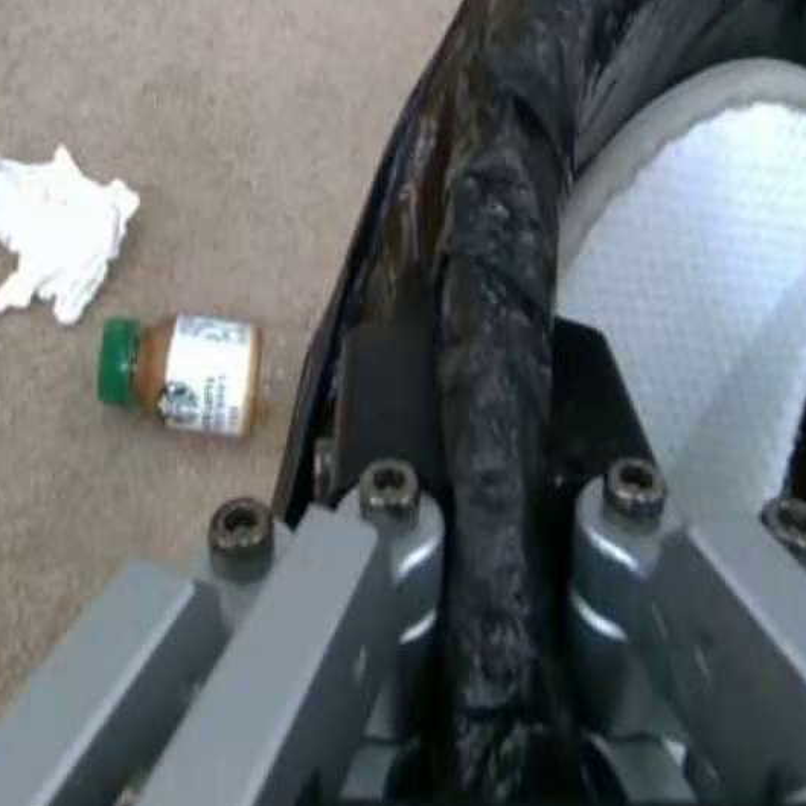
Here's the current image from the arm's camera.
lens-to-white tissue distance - 477 mm.
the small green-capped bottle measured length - 91 mm.
